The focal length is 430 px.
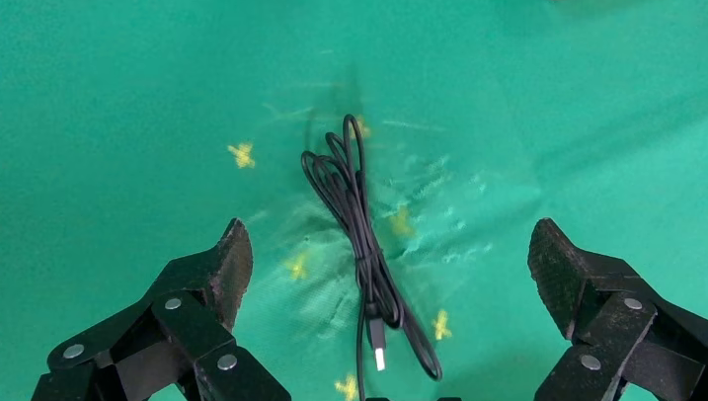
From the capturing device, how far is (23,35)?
0.228 metres

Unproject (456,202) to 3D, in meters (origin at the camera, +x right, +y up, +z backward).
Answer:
(0.062, -0.001, -0.258)

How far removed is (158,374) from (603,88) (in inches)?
12.02

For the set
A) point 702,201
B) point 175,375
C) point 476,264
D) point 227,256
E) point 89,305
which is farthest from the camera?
point 702,201

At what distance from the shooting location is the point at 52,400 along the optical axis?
0.074 metres

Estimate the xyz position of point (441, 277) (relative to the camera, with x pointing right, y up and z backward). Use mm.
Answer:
(51, -45, -251)

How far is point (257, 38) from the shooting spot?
0.251 metres

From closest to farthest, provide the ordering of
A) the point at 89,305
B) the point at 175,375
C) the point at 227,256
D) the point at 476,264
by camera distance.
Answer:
the point at 175,375
the point at 227,256
the point at 89,305
the point at 476,264

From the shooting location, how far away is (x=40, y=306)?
0.213 metres

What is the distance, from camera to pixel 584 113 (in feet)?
0.921

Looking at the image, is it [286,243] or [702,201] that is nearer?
[286,243]

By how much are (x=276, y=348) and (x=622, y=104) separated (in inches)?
10.65

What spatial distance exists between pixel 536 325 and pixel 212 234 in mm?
198

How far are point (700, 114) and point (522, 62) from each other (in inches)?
5.32

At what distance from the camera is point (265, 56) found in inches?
9.85

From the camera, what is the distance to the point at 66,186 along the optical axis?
8.76 inches

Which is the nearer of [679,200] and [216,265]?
[216,265]

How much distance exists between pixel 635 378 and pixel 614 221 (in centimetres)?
20.5

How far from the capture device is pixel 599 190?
27.5 centimetres

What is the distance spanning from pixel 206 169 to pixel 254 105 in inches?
1.77

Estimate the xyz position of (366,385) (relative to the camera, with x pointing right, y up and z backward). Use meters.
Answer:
(0.007, -0.103, -0.237)

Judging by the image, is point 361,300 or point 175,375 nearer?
point 175,375

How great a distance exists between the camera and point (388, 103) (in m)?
0.260
